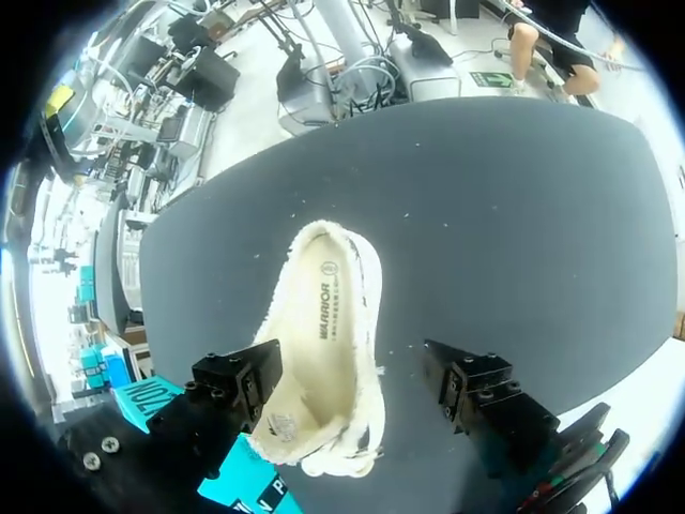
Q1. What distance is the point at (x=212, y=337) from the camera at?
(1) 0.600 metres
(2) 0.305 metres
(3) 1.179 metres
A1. (2) 0.305 metres

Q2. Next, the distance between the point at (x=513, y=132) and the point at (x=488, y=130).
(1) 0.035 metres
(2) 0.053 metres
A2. (1) 0.035 metres

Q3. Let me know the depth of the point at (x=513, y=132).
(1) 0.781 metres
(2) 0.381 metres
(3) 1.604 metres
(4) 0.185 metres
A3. (4) 0.185 metres

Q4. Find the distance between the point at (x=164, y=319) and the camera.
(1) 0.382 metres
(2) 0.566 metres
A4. (1) 0.382 metres

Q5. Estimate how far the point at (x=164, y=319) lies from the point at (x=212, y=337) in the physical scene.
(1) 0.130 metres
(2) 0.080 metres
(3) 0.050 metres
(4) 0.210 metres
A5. (4) 0.210 metres

